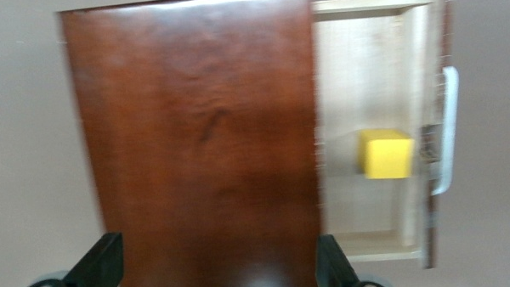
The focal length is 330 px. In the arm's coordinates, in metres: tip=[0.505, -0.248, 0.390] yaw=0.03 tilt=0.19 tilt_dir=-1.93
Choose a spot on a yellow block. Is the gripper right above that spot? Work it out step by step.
Yellow block: at (385, 149)
Going straight down, the gripper lands at: (244, 131)
Gap right in the picture ≈ 0.163 m
Gap up in the picture ≈ -0.037 m
Picture right, in the arm's axes = (cos(yaw), sin(yaw)) = (cos(0.03), sin(0.03)) = (1.000, 0.030)
Picture up, in the arm's axes = (-sin(yaw), cos(yaw)) = (-0.030, 1.000)
Move = gap right × picture right + gap up × picture up = 0.163 × (1.000, 0.030) + (-0.037) × (-0.030, 1.000) = (0.164, -0.032) m
New position = tip + move = (0.505, -0.248) + (0.164, -0.032) = (0.669, -0.280) m
Length of the move = √(0.164² + (-0.032)²) = 0.167 m
Lined up (within 0.02 m)? 0.167 ≥ 0.02, so no
